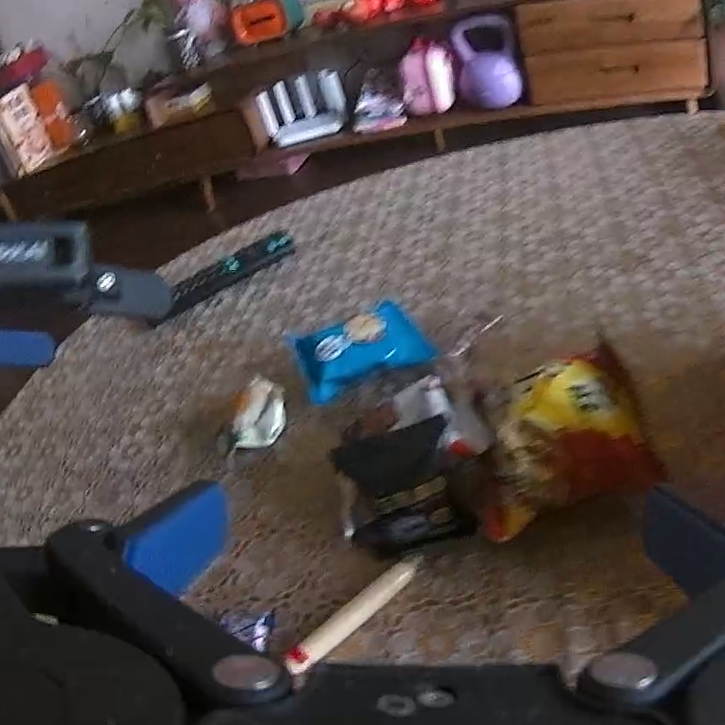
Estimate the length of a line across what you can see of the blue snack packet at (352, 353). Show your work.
Real span ≈ 8.4 cm
Edges: (302, 372), (418, 329)
Span in pixels = √((418 − 302)² + (372 − 329)²) = 124 px
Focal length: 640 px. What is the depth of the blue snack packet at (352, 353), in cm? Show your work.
Distance = focal length × real span / span in pixels = 640 × 8.4 / 124 = 43.4 cm
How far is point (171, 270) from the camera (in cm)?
66.1
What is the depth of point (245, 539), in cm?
35.4
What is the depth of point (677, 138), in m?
0.64
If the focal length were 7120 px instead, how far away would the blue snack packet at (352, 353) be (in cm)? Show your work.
Distance = focal length × real span / span in pixels = 7120 × 8.4 / 124 = 482.3 cm
